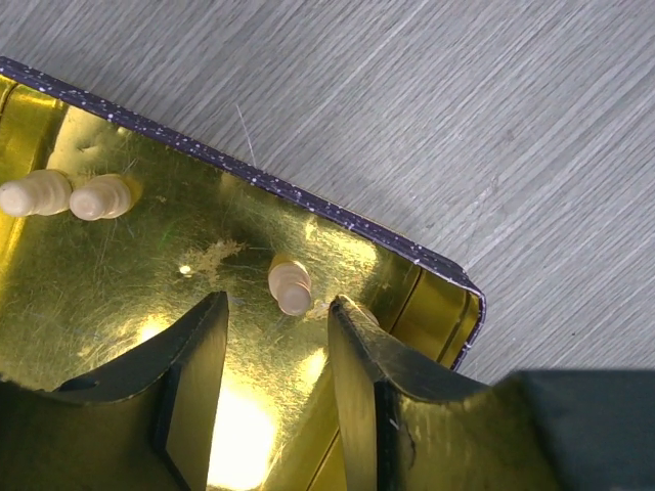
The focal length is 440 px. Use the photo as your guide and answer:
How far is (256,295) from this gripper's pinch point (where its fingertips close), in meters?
0.03

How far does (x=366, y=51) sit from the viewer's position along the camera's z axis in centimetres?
16.8

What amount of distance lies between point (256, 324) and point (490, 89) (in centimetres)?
13.1

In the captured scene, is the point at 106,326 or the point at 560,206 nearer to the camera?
the point at 106,326

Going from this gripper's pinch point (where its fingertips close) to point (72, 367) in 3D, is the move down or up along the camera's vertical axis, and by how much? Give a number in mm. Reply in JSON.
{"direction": "down", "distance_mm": 30}

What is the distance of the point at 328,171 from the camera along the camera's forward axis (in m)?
0.17

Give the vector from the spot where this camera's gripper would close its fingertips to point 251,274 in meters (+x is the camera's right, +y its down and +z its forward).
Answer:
(-0.013, -0.008, 0.027)

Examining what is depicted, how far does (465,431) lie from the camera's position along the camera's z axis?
0.150 ft

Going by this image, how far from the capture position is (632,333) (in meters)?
0.21

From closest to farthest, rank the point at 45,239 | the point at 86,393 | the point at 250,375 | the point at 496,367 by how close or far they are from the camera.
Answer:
the point at 86,393, the point at 45,239, the point at 250,375, the point at 496,367

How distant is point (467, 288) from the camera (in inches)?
5.30

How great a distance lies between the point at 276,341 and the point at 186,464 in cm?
10.2

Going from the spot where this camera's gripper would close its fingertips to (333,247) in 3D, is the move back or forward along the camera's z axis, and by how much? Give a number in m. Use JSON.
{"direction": "forward", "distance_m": 0.030}

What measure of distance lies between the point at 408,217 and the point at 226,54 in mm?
94

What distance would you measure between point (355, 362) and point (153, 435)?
0.140 feet

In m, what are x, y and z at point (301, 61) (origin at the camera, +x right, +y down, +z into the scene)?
(-0.010, -0.068, 0.164)

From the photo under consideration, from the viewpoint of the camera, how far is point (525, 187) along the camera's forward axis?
18.9 centimetres

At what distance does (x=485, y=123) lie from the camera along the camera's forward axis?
0.18 meters

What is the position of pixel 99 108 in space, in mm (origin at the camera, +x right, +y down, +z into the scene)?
(-58, -35, 108)

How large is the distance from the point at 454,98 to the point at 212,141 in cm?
9.5

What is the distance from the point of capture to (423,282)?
0.603 feet

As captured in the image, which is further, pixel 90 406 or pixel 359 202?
pixel 359 202

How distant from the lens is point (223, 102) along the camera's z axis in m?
0.16

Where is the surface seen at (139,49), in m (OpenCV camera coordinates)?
(-0.068, -0.071, 0.154)

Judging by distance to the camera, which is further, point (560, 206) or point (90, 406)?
point (560, 206)

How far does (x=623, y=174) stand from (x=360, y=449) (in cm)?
17.4

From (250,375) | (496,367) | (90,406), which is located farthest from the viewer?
(496,367)
